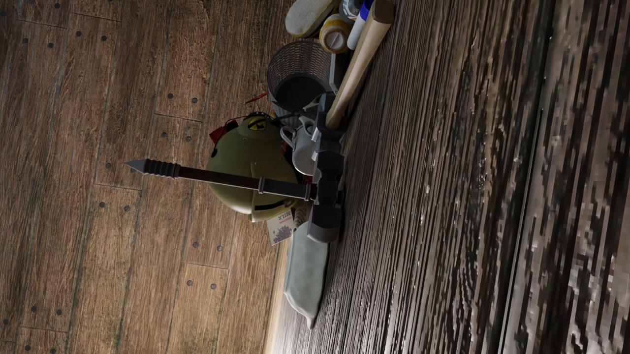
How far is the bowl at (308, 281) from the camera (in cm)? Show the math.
Edges: (306, 221), (311, 328)
Actual span ≈ 19.3 cm
Apparent span = √((311 − 306)² + (328 − 221)²) = 107 px
Focal length ≈ 450 px
Depth = focal length × actual span / apparent span = 450 × 19.3 / 107 = 81.2 cm
